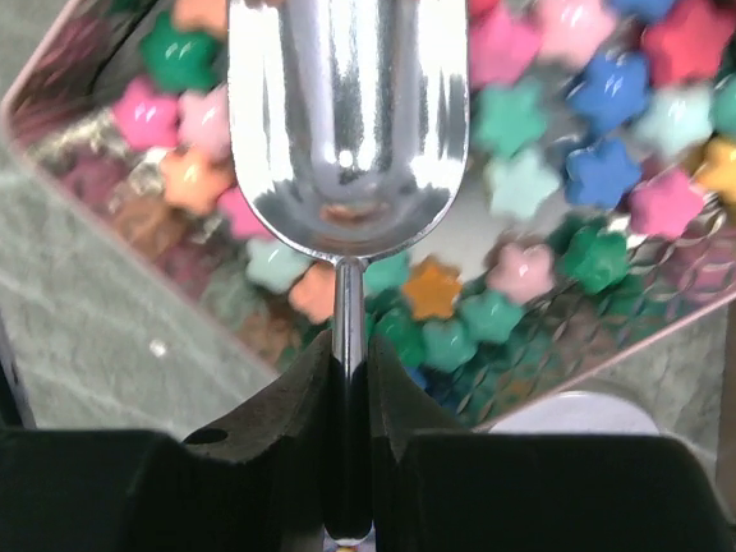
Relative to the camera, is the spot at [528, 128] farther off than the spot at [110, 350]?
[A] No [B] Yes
[A]

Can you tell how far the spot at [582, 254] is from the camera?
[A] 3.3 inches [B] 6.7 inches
[B]

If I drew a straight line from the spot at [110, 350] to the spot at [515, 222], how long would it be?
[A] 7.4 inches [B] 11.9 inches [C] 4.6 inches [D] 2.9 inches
[A]

